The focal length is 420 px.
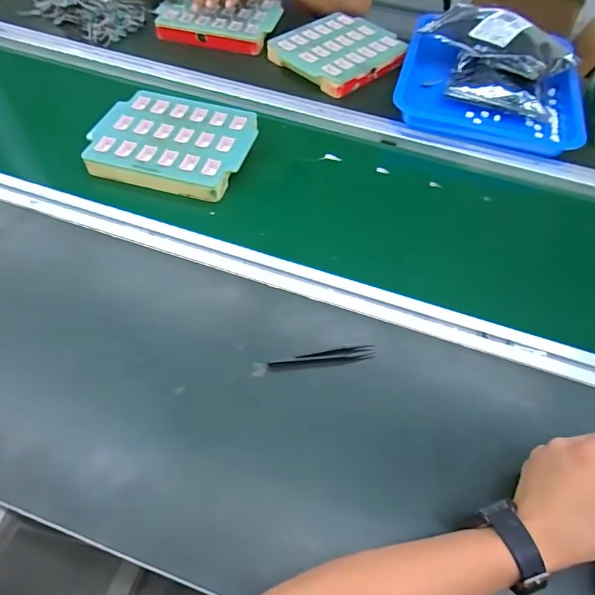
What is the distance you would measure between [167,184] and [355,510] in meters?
0.467

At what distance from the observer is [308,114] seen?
729 millimetres

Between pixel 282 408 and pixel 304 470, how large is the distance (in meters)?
0.063

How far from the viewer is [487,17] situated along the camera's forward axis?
0.761 metres

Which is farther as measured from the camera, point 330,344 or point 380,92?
point 380,92

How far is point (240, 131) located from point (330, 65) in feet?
0.767

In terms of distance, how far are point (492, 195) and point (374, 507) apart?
1.551 ft

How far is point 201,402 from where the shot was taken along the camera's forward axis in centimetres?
42.1

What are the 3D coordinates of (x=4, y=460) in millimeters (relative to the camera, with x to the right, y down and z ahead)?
(-265, 148, 387)

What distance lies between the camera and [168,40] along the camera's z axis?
2.704 feet

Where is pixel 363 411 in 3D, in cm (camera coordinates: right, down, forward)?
(6.8, 11.7, 43.0)

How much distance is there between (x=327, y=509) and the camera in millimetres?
382

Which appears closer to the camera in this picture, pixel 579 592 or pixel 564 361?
pixel 579 592

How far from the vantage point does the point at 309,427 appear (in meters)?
0.415

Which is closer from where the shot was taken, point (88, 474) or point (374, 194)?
point (88, 474)

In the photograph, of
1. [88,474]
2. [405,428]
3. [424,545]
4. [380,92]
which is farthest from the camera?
[380,92]

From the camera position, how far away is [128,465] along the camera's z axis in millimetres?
388

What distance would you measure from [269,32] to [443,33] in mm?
321

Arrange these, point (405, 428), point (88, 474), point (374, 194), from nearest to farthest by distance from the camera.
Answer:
point (88, 474)
point (405, 428)
point (374, 194)

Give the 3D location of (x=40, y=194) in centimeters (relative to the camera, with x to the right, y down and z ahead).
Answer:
(-35.3, -14.1, 59.6)

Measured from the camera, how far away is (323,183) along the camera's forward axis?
675 millimetres

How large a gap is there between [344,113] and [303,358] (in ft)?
1.605

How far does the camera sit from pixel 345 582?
300 mm
